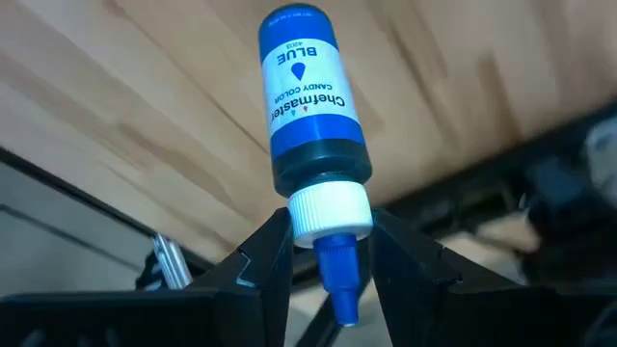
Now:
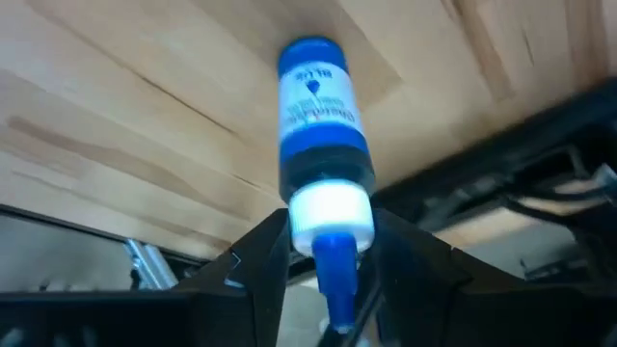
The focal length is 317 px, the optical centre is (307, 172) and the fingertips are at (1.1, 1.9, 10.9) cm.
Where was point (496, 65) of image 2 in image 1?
[444, 116]
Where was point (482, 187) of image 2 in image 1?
[440, 213]
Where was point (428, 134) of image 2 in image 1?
[401, 169]
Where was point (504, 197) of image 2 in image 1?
[458, 223]
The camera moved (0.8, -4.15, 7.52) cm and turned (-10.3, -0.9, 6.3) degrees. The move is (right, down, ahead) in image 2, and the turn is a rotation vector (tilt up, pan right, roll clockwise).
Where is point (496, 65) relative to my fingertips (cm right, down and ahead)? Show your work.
In image 1: (444, 116)
Lens distortion: small
Without the rotation = (444, 116) rotated by (10.3, 0.9, -6.3) degrees = (447, 38)
Parallax in x = 447 - 496 = -49 px
Pixels from centre = 447 - 307 = 140 px
Depth = (focal length * move right - pixels from centre * move ahead) / parallax = (317 * 0.8 - 140 * 7.52) / (-49) = (253.6 - 1052.8) / (-49) = -799.2 / (-49) = 16.3 cm
Right of the camera: about 9.9 cm
Down from the camera: about -5.6 cm
Offset = (right, down, depth) - fingertips = (9.9, -5.6, 16.3) - (1.1, 1.9, 10.9) = (8.8, -7.5, 5.4) cm
Between the fingers? no
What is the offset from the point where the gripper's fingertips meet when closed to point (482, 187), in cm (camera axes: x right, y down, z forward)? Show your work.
In image 1: (440, 213)
Lens distortion: small
Without the rotation = (440, 213) rotated by (10.3, 0.9, -6.3) degrees = (446, 141)
Parallax in y = 141 - 187 = -46 px
Pixels from centre = 141 - 172 = -31 px
Depth = (focal length * move down - pixels from centre * move ahead) / parallax = (317 * (-4.15) - (-31) * 7.52) / (-46) = (-1315.55 - (-233.12)) / (-46) = -1082.43 / (-46) = 23.5 cm
Right of the camera: about 13.2 cm
Down from the camera: about 1.1 cm
Offset = (right, down, depth) - fingertips = (13.2, 1.1, 23.5) - (1.1, 1.9, 10.9) = (12.1, -0.8, 12.6) cm
Between the fingers? no
